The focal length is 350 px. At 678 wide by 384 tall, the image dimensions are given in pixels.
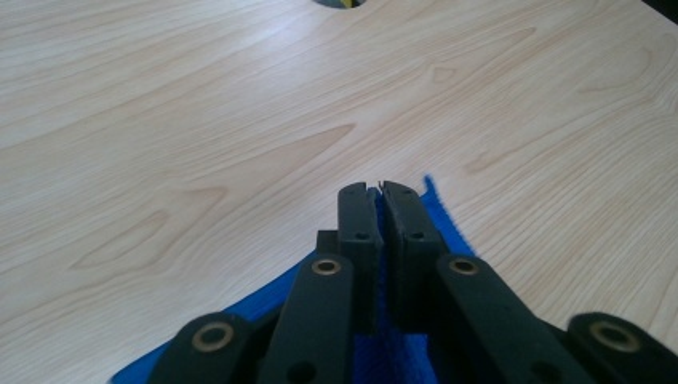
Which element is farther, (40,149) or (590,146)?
(590,146)

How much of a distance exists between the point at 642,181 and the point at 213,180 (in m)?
0.23

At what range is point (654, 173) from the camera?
20.3 cm

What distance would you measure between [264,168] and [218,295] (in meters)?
0.06

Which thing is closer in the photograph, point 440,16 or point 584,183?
point 584,183

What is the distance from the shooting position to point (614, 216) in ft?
0.60

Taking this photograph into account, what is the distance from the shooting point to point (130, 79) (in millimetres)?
170

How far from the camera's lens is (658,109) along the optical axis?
0.23 m

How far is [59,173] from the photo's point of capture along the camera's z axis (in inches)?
5.59

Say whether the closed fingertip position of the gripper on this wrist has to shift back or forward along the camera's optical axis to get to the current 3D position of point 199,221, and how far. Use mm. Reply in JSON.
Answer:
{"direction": "forward", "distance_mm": 29}

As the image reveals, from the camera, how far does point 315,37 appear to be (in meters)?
0.21

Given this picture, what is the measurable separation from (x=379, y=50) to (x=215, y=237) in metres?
0.15

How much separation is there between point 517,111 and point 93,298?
22.9 cm

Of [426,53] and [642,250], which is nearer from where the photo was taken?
[642,250]

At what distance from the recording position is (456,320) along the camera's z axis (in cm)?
6.2

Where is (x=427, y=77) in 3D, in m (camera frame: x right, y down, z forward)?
(0.053, -0.069, 0.208)

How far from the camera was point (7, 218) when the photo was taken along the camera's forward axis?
131 millimetres

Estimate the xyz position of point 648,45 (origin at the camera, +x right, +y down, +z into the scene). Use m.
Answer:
(0.241, -0.114, 0.269)

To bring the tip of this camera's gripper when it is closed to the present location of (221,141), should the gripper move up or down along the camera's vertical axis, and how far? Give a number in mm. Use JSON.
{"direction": "up", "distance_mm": 31}

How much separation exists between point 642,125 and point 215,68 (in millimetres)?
264

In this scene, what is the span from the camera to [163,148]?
0.16m

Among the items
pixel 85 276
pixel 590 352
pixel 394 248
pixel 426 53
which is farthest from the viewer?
pixel 426 53

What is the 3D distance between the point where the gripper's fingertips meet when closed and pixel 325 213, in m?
0.04

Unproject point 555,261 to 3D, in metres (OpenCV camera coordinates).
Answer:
(0.102, 0.033, 0.163)

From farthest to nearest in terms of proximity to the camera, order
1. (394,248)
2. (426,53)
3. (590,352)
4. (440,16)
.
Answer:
(440,16)
(426,53)
(394,248)
(590,352)

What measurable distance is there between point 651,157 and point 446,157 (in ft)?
0.45

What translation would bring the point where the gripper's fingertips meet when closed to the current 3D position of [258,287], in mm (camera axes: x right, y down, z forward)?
(-41, 29, 20)
